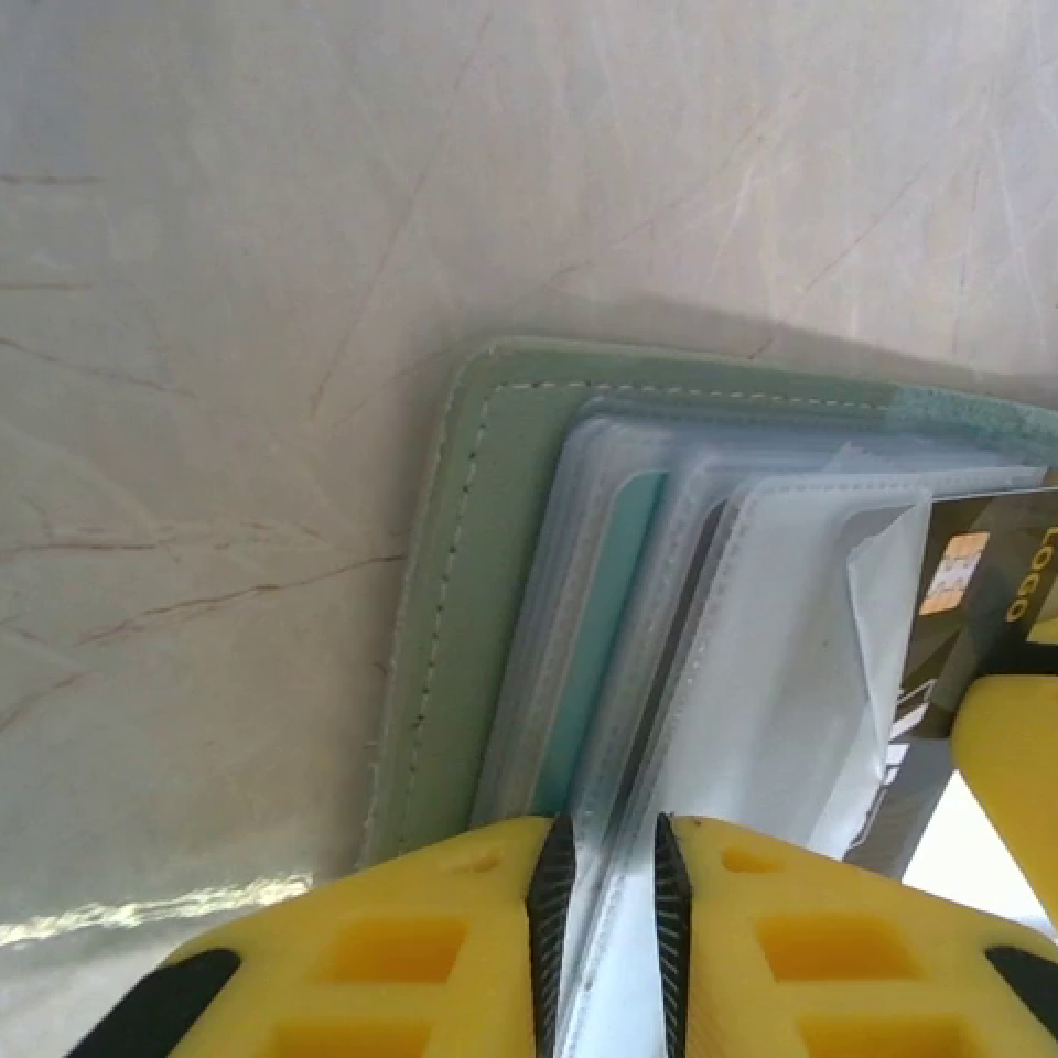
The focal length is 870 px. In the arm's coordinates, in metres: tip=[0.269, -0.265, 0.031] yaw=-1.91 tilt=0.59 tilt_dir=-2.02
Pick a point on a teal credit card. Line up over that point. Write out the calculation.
Teal credit card: at (598, 629)
Where the gripper would land: (603, 852)
Offset right in the picture ≈ 0.001 m
Offset up in the picture ≈ 0.027 m
Picture right, in the arm's axes = (cos(yaw), sin(yaw)) = (cos(-1.91), sin(-1.91)) = (-0.333, -0.943)
Picture up, in the arm's axes = (-sin(yaw), cos(yaw)) = (0.943, -0.333)
Move = offset right × picture right + offset up × picture up = 0.001 × (-0.333, -0.943) + 0.027 × (0.943, -0.333) = (0.025, -0.010) m
New position = tip + move = (0.269, -0.265) + (0.025, -0.010) = (0.294, -0.275) m
Distance to move = √(0.025² + (-0.010)²) = 0.027 m
Lined up to begin with (within 0.02 m)? 0.027 ≥ 0.02, so no
